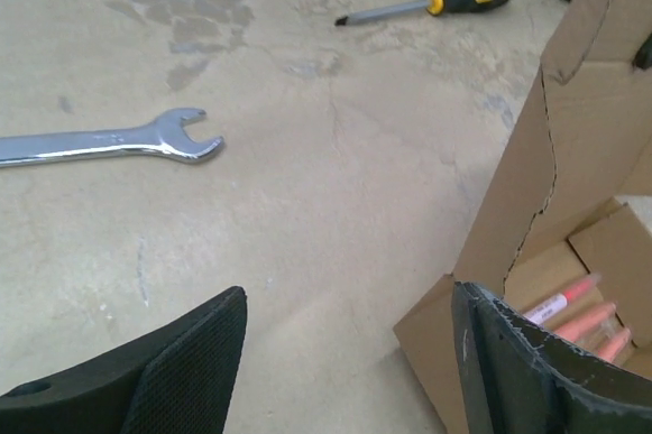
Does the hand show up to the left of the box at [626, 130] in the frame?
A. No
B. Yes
B
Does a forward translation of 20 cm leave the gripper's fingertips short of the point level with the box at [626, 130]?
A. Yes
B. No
B
